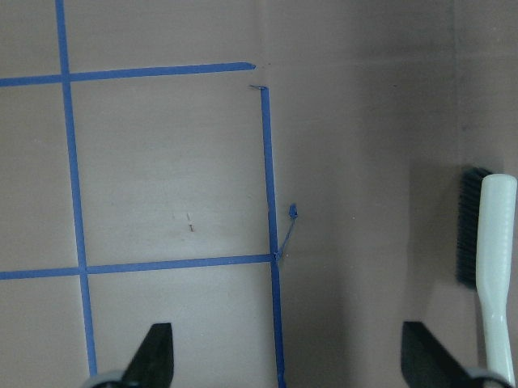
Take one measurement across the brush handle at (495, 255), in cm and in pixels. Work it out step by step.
Actual size ~ 22.2 cm
Opposite edges: (494, 371), (496, 174)
Size in pixels = sqrt((496 - 494)**2 + (371 - 174)**2) = 197 px
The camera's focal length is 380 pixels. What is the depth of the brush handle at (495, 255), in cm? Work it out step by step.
Distance = focal length * actual size / size in pixels = 380 * 22.2 / 197 = 42.8 cm
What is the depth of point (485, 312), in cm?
42.6
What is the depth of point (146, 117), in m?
0.461
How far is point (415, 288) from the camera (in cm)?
48.0
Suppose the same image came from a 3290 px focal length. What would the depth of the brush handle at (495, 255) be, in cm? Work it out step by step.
Distance = focal length * actual size / size in pixels = 3290 * 22.2 / 197 = 370.8 cm
